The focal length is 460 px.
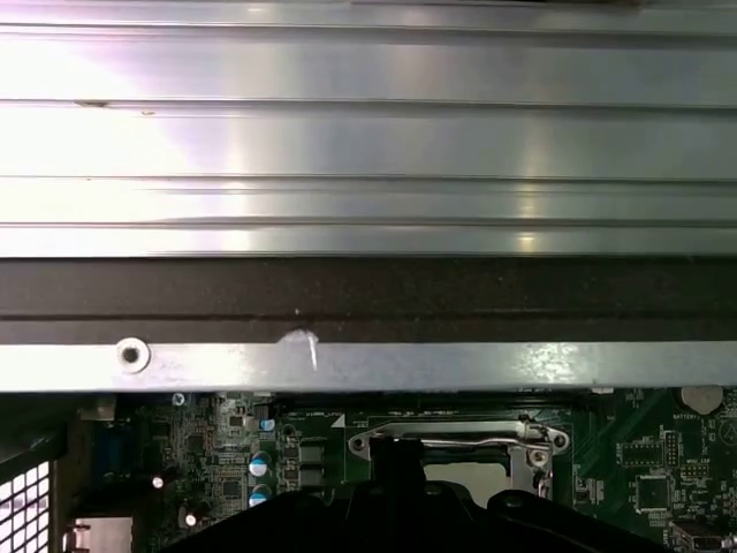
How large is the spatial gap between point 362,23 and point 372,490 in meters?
0.218

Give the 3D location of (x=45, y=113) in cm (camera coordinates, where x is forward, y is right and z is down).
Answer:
(22.8, -16.3, -8.5)

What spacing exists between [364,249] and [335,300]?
173 mm

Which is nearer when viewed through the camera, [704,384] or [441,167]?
[704,384]

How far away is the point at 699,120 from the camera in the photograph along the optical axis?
0.757ft

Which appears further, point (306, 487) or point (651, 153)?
point (651, 153)

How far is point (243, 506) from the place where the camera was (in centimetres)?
20.7

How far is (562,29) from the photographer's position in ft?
0.763

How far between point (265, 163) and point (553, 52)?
0.520 ft

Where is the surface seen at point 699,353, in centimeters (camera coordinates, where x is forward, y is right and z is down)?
(6.5, 4.8, 1.0)

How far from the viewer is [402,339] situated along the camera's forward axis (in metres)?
0.063

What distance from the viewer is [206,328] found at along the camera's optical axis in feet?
0.204

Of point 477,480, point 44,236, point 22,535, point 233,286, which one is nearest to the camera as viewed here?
point 233,286

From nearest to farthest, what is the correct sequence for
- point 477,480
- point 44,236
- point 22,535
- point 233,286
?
point 233,286, point 22,535, point 477,480, point 44,236

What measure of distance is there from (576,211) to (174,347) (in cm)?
22.2

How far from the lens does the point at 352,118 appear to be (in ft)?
0.758

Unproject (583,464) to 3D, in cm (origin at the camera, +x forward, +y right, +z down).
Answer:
(21.3, 10.1, 8.6)

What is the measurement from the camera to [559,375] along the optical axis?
64 millimetres

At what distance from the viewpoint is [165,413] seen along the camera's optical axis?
20.8 centimetres

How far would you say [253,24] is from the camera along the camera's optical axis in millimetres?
228

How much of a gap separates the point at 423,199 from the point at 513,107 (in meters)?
0.066

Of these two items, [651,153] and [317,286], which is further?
[651,153]

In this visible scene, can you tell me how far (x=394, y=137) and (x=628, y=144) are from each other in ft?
0.394
